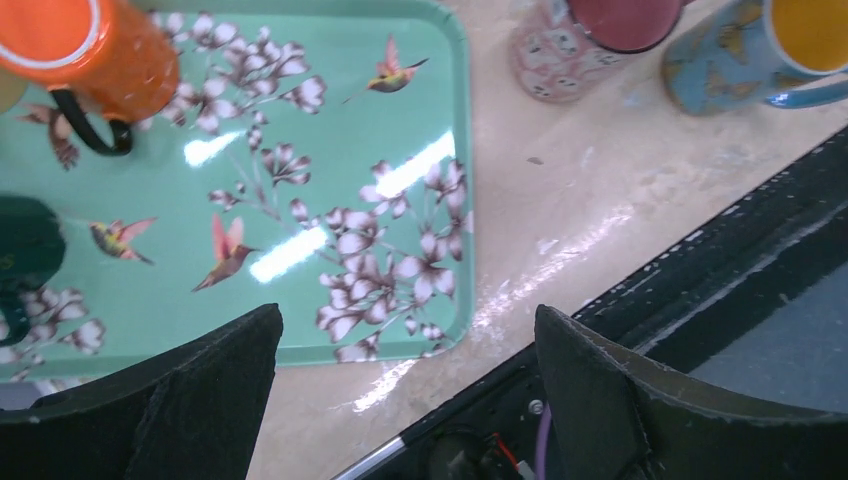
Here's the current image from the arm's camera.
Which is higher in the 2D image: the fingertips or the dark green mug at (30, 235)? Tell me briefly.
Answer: The dark green mug at (30, 235) is higher in the 2D image.
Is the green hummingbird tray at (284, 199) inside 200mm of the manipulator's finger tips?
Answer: no
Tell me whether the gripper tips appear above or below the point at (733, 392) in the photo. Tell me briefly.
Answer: The gripper tips appear above the point at (733, 392) in the photo.
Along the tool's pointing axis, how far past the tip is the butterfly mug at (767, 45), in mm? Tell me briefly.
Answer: 221mm in the pointing direction.
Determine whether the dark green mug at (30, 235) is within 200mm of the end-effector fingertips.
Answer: no
